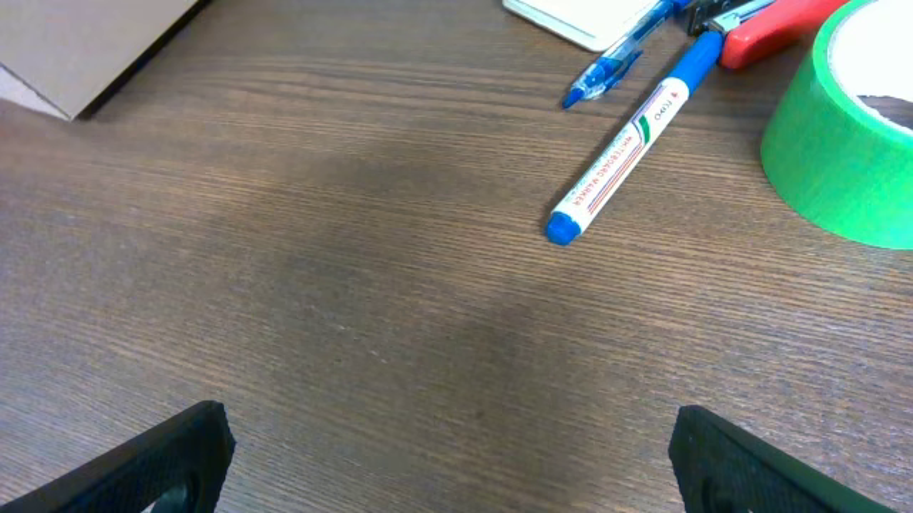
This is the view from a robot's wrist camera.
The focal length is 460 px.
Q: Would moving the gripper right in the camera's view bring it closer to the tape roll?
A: yes
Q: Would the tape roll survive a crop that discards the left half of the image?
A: yes
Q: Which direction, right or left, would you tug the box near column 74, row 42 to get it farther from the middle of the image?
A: left
